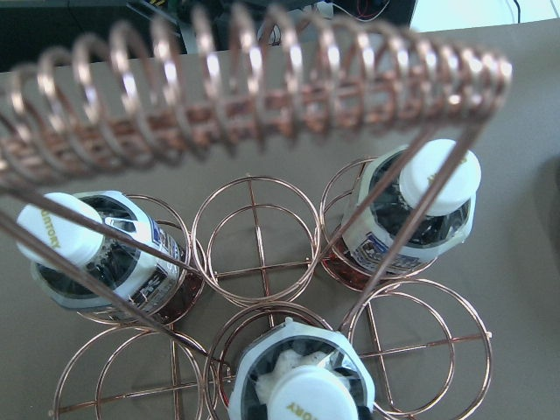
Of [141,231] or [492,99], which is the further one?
[141,231]

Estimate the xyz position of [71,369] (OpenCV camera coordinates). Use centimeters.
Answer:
(-17.8, 13.4, 34.6)

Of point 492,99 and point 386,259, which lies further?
point 386,259

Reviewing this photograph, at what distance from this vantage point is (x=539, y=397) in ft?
1.117

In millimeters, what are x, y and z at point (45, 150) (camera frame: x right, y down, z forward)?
(-41, -11, 71)

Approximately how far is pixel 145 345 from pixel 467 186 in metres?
0.293

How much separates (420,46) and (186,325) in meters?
0.330

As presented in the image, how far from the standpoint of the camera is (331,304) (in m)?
0.365

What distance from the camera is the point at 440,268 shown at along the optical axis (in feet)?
1.236

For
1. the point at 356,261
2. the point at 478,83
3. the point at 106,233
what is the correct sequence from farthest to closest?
1. the point at 356,261
2. the point at 106,233
3. the point at 478,83

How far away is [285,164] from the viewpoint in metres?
0.411

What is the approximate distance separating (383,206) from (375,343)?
188 millimetres

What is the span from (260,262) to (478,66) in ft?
1.047

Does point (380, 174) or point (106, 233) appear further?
point (380, 174)

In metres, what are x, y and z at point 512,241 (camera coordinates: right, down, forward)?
(0.220, 0.028, 0.385)

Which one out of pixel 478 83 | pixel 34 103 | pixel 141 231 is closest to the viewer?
pixel 478 83

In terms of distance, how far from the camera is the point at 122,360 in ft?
1.143

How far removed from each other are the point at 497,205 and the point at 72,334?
412mm

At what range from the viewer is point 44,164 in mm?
72

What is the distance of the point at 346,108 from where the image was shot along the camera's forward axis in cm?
7.7

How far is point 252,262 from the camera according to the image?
378mm

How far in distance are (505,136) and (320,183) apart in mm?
201

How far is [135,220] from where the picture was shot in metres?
0.209
